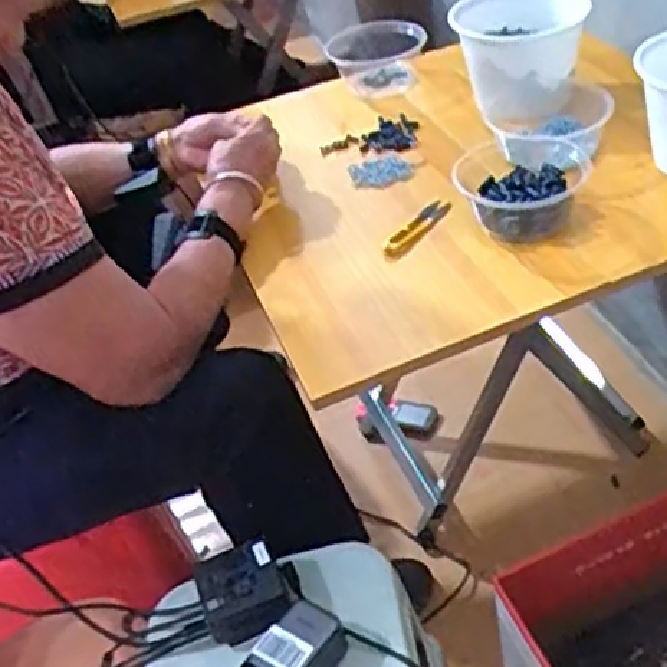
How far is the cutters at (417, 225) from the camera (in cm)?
93.7
